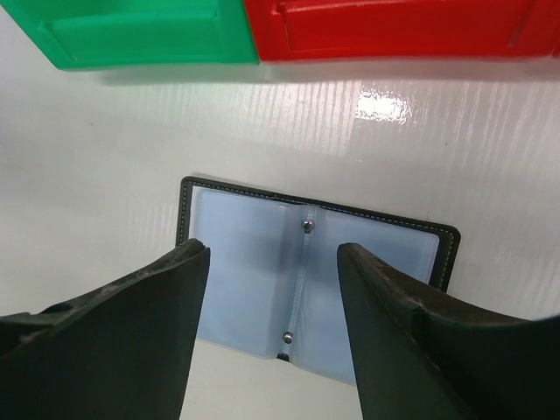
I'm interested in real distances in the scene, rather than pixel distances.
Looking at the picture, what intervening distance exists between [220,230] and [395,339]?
146mm

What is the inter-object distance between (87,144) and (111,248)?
0.238 ft

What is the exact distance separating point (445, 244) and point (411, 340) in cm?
12.2

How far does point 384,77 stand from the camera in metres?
0.18

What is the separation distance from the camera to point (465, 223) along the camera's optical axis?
176 millimetres

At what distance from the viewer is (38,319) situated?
0.207ft

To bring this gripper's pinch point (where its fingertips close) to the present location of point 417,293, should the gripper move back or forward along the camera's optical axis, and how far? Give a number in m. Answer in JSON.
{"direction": "back", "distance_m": 0.062}

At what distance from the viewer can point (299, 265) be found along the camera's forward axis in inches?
7.90

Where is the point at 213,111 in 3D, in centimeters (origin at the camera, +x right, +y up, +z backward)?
(-3.8, 5.7, -20.3)

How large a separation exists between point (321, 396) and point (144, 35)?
22.6 cm

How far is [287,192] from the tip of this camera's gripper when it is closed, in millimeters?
57

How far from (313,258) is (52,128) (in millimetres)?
199

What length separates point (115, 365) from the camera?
0.221 feet

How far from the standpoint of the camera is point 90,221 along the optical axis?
0.782 ft

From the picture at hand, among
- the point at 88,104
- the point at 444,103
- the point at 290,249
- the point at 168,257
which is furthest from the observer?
the point at 88,104

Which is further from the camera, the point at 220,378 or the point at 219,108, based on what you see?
the point at 220,378

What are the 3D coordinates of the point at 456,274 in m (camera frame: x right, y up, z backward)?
(0.095, -0.036, -0.181)

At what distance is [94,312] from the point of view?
0.226ft

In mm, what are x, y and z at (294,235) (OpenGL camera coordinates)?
(10, -16, -197)

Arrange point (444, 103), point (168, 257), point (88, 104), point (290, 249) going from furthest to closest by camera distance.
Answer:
point (88, 104)
point (290, 249)
point (444, 103)
point (168, 257)

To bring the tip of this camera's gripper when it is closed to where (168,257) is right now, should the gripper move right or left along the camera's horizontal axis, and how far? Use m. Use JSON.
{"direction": "left", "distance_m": 0.035}

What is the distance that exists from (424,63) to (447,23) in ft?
0.12

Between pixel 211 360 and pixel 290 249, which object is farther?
pixel 211 360

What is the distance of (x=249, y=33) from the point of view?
0.495 ft

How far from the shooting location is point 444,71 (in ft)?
0.55

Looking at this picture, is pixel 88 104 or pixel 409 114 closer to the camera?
pixel 409 114

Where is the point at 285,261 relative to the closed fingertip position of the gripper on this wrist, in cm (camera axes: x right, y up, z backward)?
(0.7, -1.3, -5.0)
